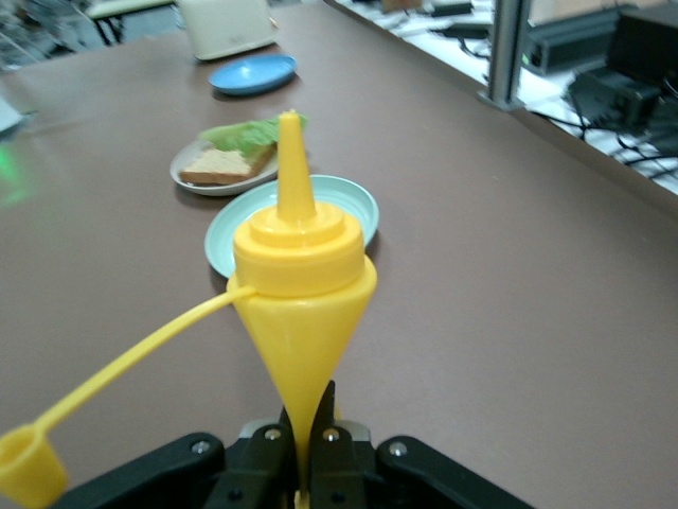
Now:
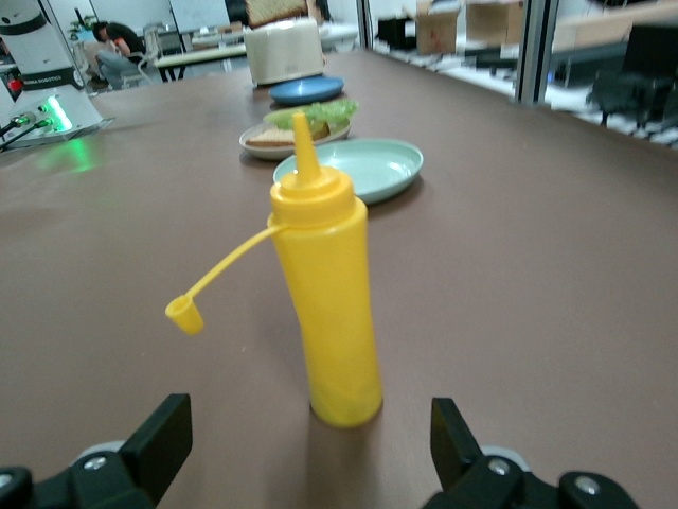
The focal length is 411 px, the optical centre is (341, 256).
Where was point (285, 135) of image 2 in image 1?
[224, 162]
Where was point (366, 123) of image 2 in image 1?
[319, 131]
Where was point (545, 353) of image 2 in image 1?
out of view
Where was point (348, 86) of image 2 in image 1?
[301, 66]
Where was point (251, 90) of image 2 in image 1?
[193, 67]
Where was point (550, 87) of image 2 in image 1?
[526, 73]
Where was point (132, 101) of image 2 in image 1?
[58, 81]
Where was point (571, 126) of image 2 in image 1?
[547, 143]
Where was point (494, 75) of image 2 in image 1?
[464, 49]
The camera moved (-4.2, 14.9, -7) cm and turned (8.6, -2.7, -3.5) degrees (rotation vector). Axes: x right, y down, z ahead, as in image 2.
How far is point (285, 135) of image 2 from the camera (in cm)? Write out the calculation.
Match in image 1: (224, 162)
Lens distortion: small
Corrected for the turn = (224, 162) rotated by (-8.6, 2.7, 3.5) degrees = (251, 220)
Parallax in y = 220 - 135 = 85 px
Pixels from centre = 220 - 256 = -36 px
Depth = (focal length * move down - pixels from centre * move ahead) / parallax = (411 * 14.9 - (-36) * (-7)) / 85 = (6123.9 - 252) / 85 = 5871.9 / 85 = 69.1 cm
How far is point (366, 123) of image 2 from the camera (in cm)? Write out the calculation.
Match in image 1: (319, 131)
Lens distortion: small
Corrected for the turn = (319, 131) rotated by (-8.6, 2.7, 3.5) degrees = (344, 196)
Parallax in y = 196 - 123 = 73 px
Pixels from centre = 196 - 256 = -60 px
Depth = (focal length * move down - pixels from centre * move ahead) / parallax = (411 * 14.9 - (-60) * (-7)) / 73 = (6123.9 - 420) / 73 = 5703.9 / 73 = 78.1 cm
